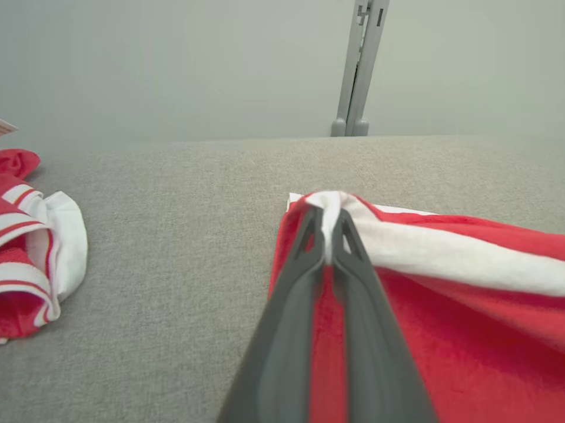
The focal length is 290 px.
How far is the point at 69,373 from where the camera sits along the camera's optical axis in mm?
176

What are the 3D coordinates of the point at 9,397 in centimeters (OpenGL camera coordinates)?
(-15.0, -10.3, -16.6)

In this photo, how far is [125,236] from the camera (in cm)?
24.9

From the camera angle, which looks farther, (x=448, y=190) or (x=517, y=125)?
(x=517, y=125)

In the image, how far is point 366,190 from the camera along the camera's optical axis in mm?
302

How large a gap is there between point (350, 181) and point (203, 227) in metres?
0.159

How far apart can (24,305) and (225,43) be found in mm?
584

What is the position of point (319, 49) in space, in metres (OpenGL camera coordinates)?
(0.083, 0.369, -0.630)

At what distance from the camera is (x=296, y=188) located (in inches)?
11.83

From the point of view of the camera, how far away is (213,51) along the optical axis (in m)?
0.608

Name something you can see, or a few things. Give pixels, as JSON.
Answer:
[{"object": "garment", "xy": [501, 329]}]

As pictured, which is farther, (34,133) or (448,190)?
(34,133)

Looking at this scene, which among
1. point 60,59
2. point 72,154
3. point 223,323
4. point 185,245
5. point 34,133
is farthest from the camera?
point 34,133

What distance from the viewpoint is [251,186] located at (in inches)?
11.91

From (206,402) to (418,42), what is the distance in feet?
2.602

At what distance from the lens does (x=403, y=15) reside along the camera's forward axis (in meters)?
0.597

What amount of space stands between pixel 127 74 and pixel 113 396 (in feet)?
2.083

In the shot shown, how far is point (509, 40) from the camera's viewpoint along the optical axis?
64.9 cm
